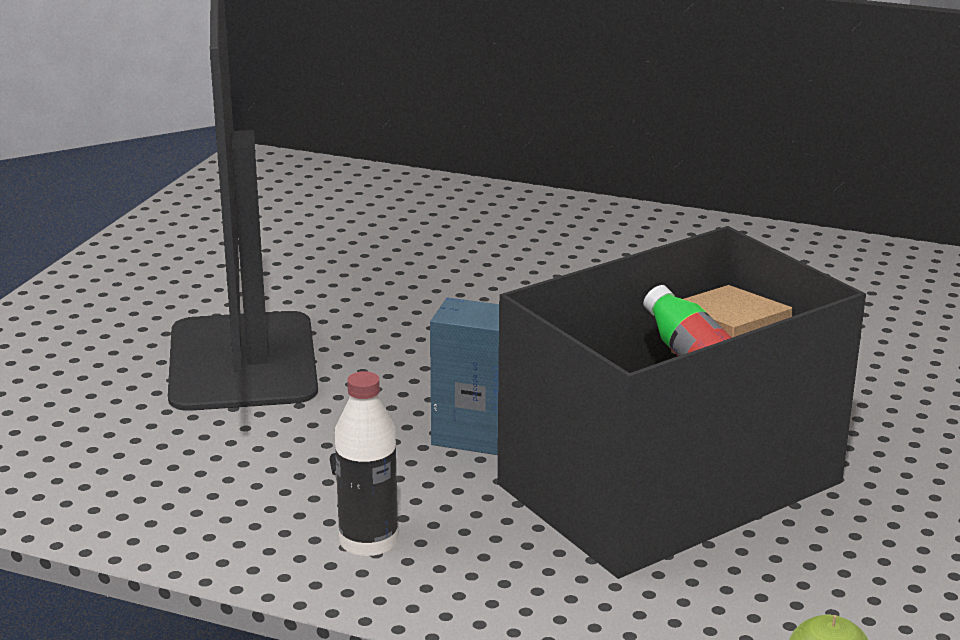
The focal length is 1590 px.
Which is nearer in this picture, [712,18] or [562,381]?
[562,381]

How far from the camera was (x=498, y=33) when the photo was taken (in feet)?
7.582

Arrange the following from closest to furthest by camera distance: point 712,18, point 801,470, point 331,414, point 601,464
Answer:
1. point 601,464
2. point 801,470
3. point 331,414
4. point 712,18

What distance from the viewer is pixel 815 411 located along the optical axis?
159.1 centimetres

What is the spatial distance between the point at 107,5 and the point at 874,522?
3150 millimetres

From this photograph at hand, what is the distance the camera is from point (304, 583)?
4.939 ft

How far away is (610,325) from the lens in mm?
1660

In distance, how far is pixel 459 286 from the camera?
6.826 feet

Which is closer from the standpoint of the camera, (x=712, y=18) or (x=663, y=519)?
(x=663, y=519)

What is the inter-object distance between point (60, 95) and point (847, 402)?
10.257ft

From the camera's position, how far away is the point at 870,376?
1.870m

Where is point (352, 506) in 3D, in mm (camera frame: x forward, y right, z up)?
(1523, -122, -178)

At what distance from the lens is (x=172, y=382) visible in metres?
1.829

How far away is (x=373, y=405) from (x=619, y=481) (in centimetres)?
23.9

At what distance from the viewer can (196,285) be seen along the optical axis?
2.080 m

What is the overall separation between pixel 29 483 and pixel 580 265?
0.810m

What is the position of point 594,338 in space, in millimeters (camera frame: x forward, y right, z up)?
(1654, 119, -19)
